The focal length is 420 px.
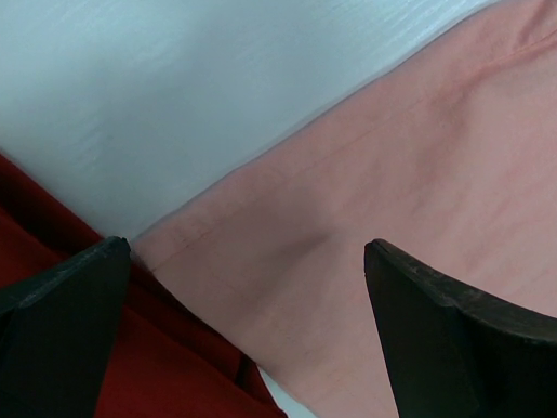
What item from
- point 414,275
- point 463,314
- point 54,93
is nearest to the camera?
point 463,314

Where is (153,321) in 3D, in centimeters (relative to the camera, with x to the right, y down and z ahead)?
(-4.9, 4.4, 16.5)

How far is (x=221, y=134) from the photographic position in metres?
0.152

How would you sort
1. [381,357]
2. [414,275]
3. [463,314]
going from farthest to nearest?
[381,357], [414,275], [463,314]

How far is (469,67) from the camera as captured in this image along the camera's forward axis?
0.496 ft

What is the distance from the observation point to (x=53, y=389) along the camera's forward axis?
0.313 ft

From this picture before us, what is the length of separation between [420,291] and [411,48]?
0.296 feet

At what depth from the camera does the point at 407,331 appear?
110mm

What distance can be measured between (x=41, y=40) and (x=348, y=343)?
168 mm

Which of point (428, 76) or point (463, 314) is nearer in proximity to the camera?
point (463, 314)

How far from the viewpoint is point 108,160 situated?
0.151 meters

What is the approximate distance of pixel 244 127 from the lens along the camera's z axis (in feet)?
0.498

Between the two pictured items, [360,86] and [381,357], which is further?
[381,357]

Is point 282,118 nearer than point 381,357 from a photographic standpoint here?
Yes

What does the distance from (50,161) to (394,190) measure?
0.423ft

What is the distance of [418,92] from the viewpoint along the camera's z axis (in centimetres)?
15.3

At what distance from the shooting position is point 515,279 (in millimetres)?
188

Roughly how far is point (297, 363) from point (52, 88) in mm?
149

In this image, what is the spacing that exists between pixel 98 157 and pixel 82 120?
0.046 feet

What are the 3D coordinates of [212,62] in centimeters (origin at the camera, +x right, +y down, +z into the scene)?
(-2.3, -5.0, 14.2)

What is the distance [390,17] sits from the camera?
0.469ft

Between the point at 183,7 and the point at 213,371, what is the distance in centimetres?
13.3

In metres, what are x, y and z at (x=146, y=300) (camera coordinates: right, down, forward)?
(-0.052, 0.036, 0.166)
